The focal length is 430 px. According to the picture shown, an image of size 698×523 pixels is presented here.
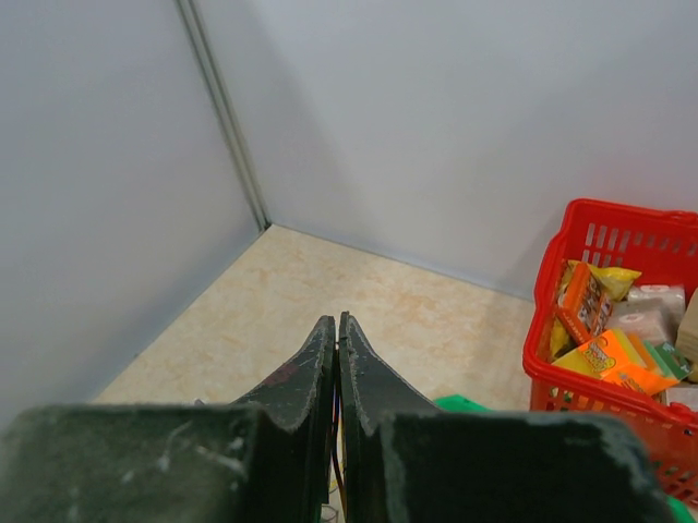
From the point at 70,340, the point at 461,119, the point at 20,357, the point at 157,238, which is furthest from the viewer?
the point at 157,238

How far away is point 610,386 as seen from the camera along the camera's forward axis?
422 mm

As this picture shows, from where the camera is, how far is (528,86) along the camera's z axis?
0.58 m

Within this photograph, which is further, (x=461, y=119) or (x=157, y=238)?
(x=157, y=238)

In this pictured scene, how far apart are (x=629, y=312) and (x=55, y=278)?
922 mm

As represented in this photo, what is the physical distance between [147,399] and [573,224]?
0.77 metres

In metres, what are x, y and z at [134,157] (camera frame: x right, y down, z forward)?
(-0.392, -0.197, 0.777)

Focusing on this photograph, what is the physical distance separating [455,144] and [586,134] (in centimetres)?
19.1

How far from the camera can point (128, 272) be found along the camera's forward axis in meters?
0.83

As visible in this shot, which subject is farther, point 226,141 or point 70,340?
point 226,141

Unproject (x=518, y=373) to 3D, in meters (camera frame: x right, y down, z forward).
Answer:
(0.282, 0.180, 0.706)

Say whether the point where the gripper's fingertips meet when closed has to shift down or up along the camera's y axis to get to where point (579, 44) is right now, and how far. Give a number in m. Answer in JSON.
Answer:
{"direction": "up", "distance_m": 0.291}

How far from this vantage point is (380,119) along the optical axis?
740mm

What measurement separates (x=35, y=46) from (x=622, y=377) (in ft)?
3.03

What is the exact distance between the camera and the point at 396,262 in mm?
935

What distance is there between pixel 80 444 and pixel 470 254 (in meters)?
0.84

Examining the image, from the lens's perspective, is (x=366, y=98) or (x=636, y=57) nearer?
(x=636, y=57)

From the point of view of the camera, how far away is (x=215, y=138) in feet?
3.02

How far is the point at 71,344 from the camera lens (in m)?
0.78

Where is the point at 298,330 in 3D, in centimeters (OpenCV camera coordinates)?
(-9.9, 12.8, 83.5)

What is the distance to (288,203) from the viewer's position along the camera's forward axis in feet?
3.35

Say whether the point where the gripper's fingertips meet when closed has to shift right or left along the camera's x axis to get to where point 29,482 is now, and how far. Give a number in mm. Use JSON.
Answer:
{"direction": "left", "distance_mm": 19}

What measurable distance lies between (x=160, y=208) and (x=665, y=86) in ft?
2.76

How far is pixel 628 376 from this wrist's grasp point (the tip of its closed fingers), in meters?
0.55

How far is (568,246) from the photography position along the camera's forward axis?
0.64 m

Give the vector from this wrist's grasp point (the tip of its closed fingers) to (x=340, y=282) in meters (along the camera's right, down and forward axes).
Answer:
(-0.013, 0.017, 0.763)

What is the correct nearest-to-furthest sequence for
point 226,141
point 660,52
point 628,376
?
1. point 660,52
2. point 628,376
3. point 226,141
